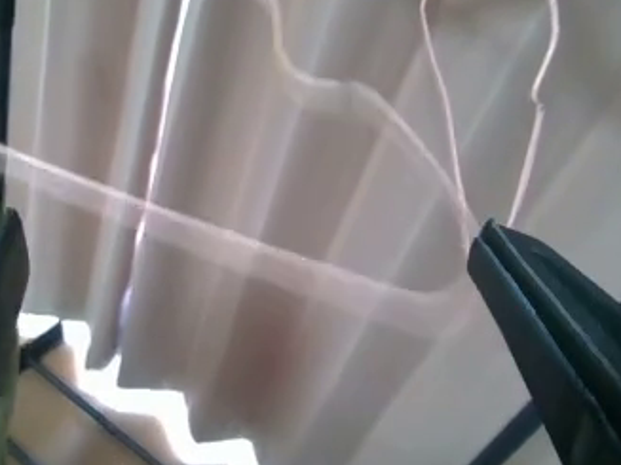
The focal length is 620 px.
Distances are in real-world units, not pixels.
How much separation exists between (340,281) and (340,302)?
4.1 cm

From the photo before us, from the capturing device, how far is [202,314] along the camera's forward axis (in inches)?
41.02

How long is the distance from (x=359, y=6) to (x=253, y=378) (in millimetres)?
653

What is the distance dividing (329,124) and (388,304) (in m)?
0.277

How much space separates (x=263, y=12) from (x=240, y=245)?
33.4 cm

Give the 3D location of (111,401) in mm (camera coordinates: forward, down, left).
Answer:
(1139, 323, 378)

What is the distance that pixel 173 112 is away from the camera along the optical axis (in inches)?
32.31

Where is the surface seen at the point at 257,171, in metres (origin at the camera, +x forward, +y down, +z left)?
(0.846, -0.081, 0.073)

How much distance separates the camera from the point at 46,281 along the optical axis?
1135 mm

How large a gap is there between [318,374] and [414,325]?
214 millimetres

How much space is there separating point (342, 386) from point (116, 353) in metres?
0.461

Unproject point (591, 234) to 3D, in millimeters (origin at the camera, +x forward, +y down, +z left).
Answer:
(728, 4, -296)

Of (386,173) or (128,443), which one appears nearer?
(386,173)

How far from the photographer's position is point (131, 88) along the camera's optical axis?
85.7 cm

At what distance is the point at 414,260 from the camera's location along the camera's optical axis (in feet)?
2.736

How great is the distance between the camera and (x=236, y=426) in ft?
3.855

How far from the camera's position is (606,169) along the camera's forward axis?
2.256ft

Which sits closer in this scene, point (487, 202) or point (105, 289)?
point (487, 202)

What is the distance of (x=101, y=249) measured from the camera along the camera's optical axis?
1039 mm

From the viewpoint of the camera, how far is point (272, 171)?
2.726 ft
